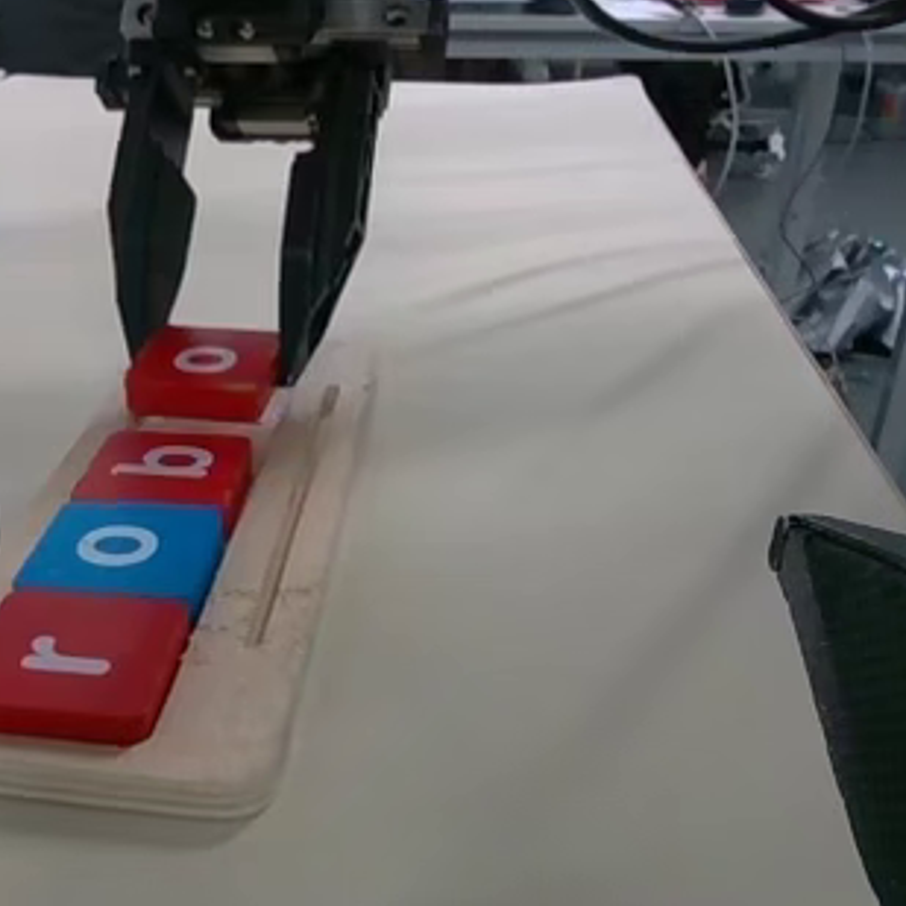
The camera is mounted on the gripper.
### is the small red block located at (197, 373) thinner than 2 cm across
Nope.

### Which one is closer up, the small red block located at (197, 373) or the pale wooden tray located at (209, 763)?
The pale wooden tray is closer to the camera.

